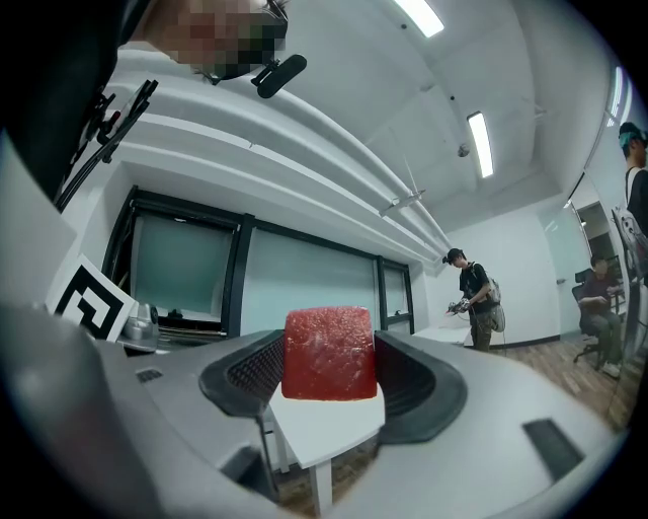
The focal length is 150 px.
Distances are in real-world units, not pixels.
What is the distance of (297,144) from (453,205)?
3.657 metres

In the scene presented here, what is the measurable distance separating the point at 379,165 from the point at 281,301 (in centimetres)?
122.0

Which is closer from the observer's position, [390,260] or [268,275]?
[268,275]

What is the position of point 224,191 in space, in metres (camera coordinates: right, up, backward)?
(-0.634, 0.420, -0.796)

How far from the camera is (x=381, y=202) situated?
125.8 cm

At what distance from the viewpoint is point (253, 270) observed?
43.04 inches

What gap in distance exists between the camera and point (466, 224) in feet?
8.305

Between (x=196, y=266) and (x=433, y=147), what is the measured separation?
3.254 meters

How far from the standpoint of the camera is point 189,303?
0.863m

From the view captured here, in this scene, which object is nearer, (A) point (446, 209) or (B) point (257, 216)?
(B) point (257, 216)

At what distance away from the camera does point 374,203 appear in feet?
4.161

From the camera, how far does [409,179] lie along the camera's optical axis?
7.973 feet

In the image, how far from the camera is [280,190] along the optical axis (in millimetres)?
1010

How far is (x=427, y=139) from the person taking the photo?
1.663 metres

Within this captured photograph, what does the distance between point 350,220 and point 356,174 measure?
1.522 ft

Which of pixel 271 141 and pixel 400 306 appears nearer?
pixel 271 141

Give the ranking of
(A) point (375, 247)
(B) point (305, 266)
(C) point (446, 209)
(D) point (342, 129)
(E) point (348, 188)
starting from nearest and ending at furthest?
(D) point (342, 129) → (E) point (348, 188) → (B) point (305, 266) → (A) point (375, 247) → (C) point (446, 209)

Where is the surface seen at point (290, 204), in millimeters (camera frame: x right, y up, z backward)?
(-261, 387, -1029)

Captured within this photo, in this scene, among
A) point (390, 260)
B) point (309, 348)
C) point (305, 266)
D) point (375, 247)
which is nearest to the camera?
point (309, 348)

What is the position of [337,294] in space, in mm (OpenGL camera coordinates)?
(107, -363, -1556)

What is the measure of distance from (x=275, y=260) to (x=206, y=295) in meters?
0.604

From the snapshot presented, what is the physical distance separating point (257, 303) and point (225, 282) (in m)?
0.285

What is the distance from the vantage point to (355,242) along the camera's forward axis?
1621mm
